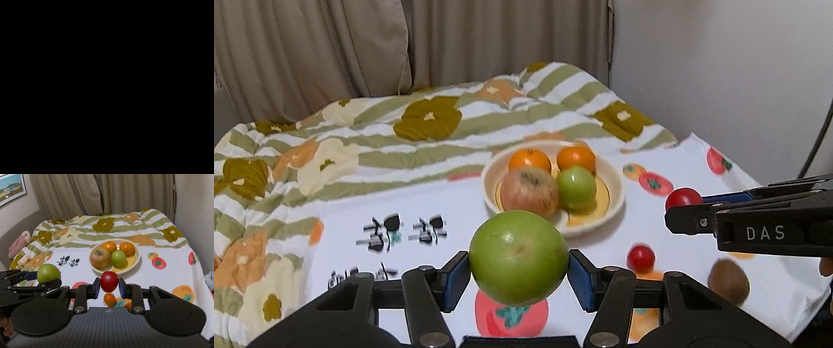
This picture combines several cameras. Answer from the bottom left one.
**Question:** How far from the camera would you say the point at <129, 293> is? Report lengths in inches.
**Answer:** 3.8 in.

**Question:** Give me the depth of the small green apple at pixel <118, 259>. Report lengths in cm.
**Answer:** 33.2 cm.

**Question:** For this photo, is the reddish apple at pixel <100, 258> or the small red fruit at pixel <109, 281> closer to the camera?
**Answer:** The small red fruit.

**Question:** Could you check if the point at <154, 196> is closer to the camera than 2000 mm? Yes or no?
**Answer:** Yes.

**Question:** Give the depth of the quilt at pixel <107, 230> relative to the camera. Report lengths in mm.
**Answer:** 952 mm.

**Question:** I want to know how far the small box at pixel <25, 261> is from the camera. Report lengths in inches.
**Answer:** 28.6 in.

